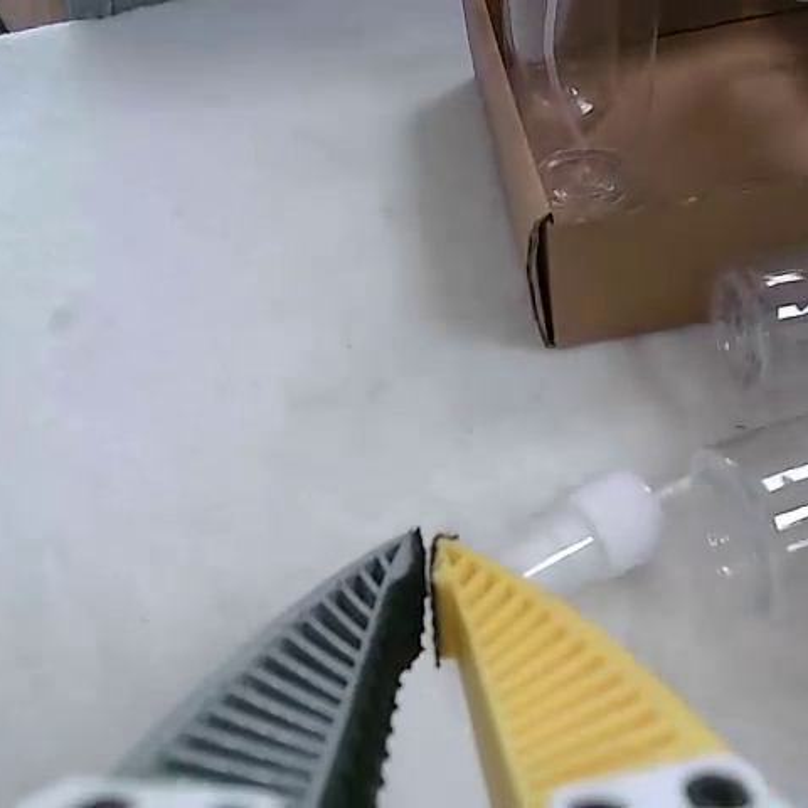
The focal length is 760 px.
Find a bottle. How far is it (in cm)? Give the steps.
Location: (778, 542)
Edges: (750, 433), (801, 606)
Size in pixels = sqrt((801 - 750)**2 + (606 - 433)**2) = 180 px
True size ~ 5.4 cm
Distance = focal length * true size / size in pixels = 760 * 5.4 / 180 = 22.8 cm
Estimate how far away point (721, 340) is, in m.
0.272
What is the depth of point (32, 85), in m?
0.426
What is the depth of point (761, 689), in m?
0.205
